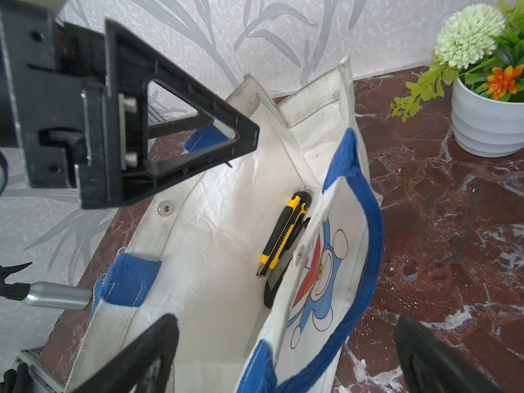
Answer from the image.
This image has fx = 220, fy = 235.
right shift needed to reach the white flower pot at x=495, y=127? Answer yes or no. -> yes
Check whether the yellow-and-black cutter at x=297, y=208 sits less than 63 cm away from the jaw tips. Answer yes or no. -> yes
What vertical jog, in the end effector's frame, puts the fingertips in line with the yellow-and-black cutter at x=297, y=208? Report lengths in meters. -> down: 0.099 m
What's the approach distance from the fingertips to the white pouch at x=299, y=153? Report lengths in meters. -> ~0.194 m
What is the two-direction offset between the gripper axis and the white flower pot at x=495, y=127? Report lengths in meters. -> right: 0.260 m, up: 0.039 m
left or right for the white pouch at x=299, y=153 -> right
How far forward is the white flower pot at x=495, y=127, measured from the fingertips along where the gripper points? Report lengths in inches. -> ~8.7 in
